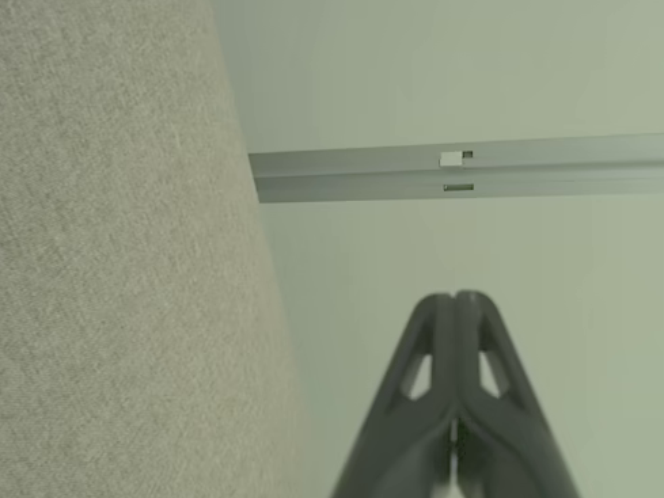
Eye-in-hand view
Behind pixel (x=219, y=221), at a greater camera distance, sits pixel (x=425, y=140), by 36 centimetres.
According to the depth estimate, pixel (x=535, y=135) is 69 centimetres from the camera.
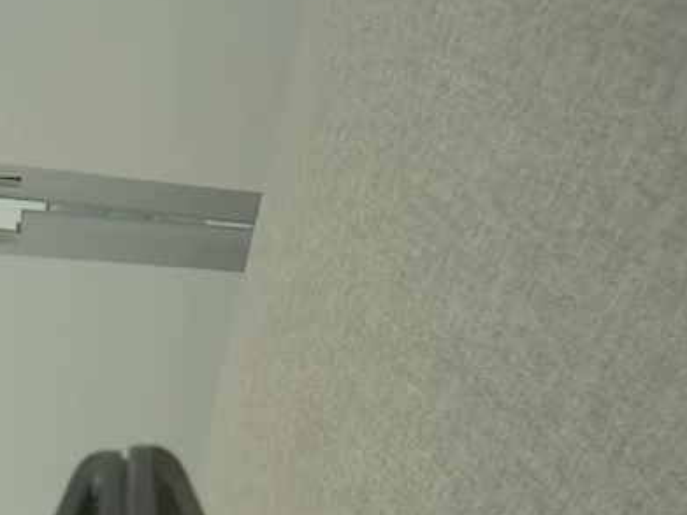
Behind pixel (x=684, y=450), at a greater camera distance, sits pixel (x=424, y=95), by 10 centimetres.
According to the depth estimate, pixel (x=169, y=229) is 76 centimetres from the camera.
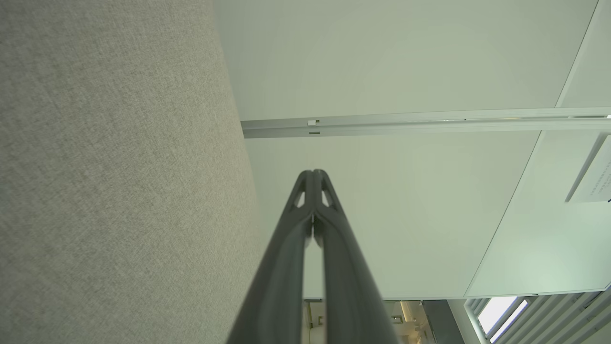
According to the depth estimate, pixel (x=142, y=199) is 18 centimetres from the camera.
